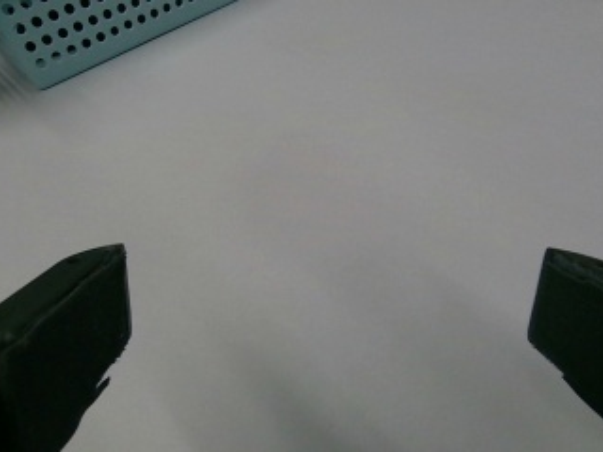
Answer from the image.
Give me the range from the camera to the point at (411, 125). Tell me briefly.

I'd estimate 0.265 m.

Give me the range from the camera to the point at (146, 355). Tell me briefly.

I'd estimate 0.186 m.

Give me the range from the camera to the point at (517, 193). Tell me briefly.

I'd estimate 0.216 m.

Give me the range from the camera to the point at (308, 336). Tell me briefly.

I'd estimate 0.179 m.

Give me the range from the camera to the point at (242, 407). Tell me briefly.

I'd estimate 0.164 m.

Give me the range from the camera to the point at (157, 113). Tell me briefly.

I'd estimate 0.318 m.

